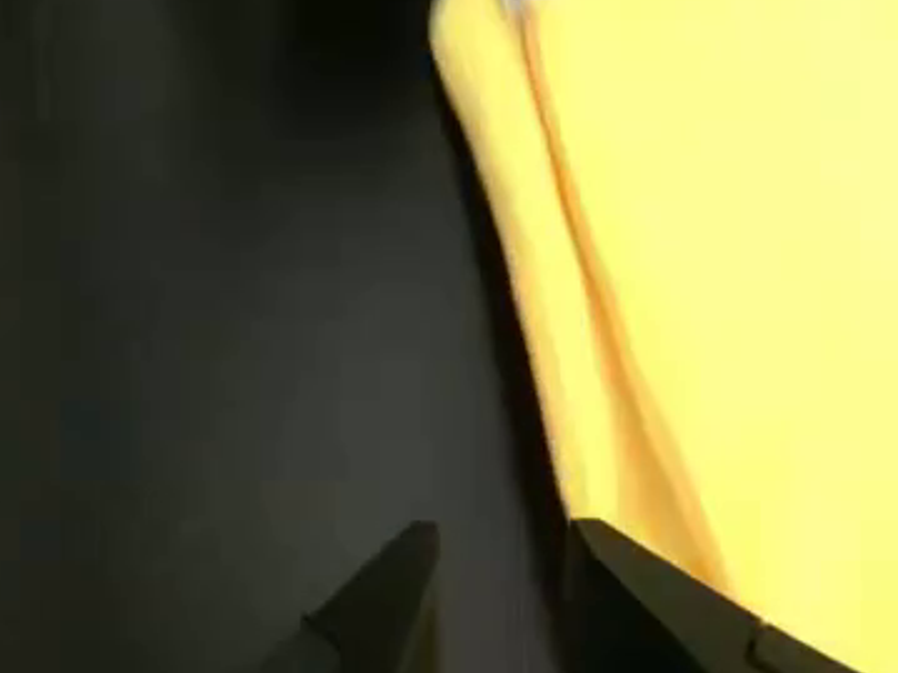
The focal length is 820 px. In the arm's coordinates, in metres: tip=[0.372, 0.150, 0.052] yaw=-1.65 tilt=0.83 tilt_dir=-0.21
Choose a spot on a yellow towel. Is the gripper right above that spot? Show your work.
Yellow towel: pixel (874, 339)
Where the gripper would land: (438, 638)
Error right in the picture ≈ 0.113 m
Error up in the picture ≈ 0.077 m
Picture right, in the arm's axes = (cos(yaw), sin(yaw)) = (cos(-1.65), sin(-1.65)) = (-0.079, -0.997)
Picture up, in the arm's axes = (-sin(yaw), cos(yaw)) = (0.997, -0.079)
Move = error right * picture right + error up * picture up = 0.113 * (-0.079, -0.997) + 0.077 * (0.997, -0.079) = (0.068, -0.119) m
Target = tip + move = (0.372, 0.150) + (0.068, -0.119) = (0.440, 0.031) m
Distance to move = sqrt(0.068^2 + (-0.119)^2) = 0.137 m
Lined up (within 0.02 m)? 0.137 >= 0.02, so no
